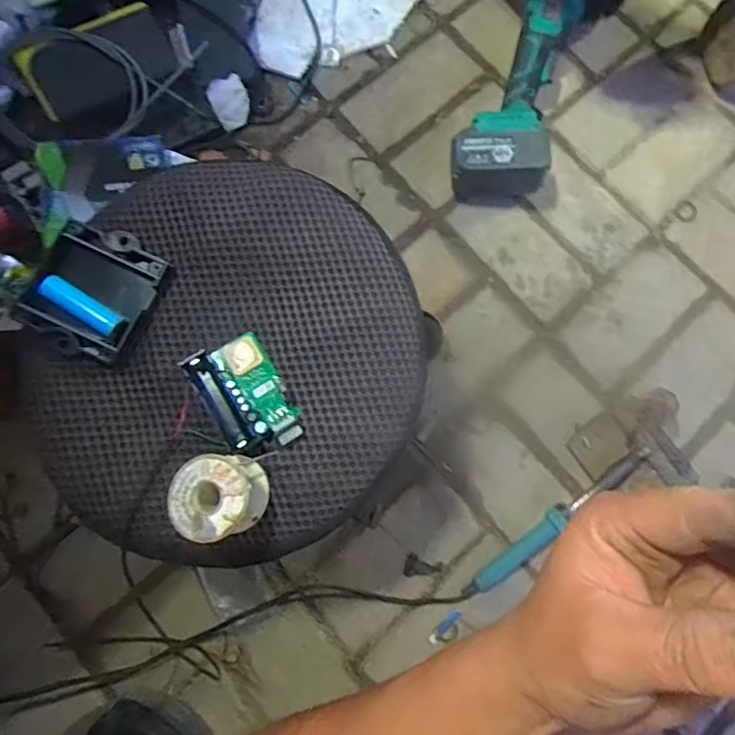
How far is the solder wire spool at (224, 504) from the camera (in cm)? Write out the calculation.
Endpoints: (166, 499), (269, 499)
True span ≈ 7.3 cm
Span in the image = 269 - 166 = 103 px
Focal length ≈ 570 px
Distance = focal length · true span / span in the image = 570 · 7.3 / 103 = 40.4 cm
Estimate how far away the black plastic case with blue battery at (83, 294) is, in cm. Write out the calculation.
Endpoints: (131, 236), (60, 347)
True span ≈ 10.6 cm
Span in the image = √((131 - 60)² + (347 - 236)²) = 132 px
Distance = focal length · true span / span in the image = 570 · 10.6 / 132 = 45.8 cm
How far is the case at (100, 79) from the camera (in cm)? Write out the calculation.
Endpoints: (31, 94), (169, 40)
True span ≈ 17.5 cm
Span in the image = √((169 - 31)² + (94 - 40)²) = 148 px
Distance = focal length · true span / span in the image = 570 · 17.5 / 148 = 67.4 cm
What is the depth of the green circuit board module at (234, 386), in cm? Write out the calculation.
Endpoints: (222, 345), (284, 447)
True span ≈ 9.2 cm
Span in the image = √((284 - 222)² + (447 - 345)²) = 119 px
Distance = focal length · true span / span in the image = 570 · 9.2 / 119 = 44.1 cm
